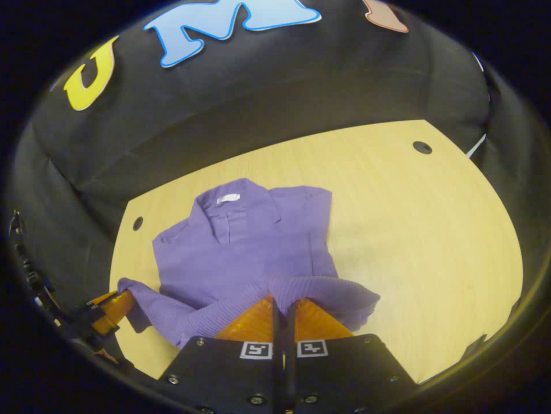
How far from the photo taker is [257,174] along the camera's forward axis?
1.484 feet

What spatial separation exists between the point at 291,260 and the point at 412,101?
0.60 metres

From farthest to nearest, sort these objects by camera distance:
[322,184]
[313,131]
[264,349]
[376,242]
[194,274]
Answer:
[313,131]
[322,184]
[194,274]
[376,242]
[264,349]

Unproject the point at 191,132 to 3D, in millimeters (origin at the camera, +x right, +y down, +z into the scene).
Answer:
(-231, -231, 429)

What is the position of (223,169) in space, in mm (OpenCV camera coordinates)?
(-151, -122, 512)

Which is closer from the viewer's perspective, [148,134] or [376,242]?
[376,242]

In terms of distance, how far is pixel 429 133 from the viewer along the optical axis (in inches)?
14.49

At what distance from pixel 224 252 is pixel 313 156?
12.66 inches

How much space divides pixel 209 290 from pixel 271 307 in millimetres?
225

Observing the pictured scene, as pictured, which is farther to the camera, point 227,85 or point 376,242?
point 227,85

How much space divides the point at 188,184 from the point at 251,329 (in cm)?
53.8

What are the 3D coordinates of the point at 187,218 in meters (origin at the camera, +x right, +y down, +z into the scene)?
(-0.216, 0.030, 0.419)

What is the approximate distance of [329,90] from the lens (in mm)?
352

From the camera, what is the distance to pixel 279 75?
0.31 meters

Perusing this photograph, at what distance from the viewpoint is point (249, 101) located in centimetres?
37.1

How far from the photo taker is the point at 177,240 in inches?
15.28

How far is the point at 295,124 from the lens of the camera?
445 mm

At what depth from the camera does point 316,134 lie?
486 mm

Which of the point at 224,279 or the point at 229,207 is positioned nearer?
the point at 224,279

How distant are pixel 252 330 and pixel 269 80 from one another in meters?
0.47

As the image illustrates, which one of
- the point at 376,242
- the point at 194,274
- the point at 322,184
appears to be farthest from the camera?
the point at 322,184

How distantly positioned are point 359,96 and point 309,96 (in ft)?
0.45

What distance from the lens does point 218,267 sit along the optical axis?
30.7 cm
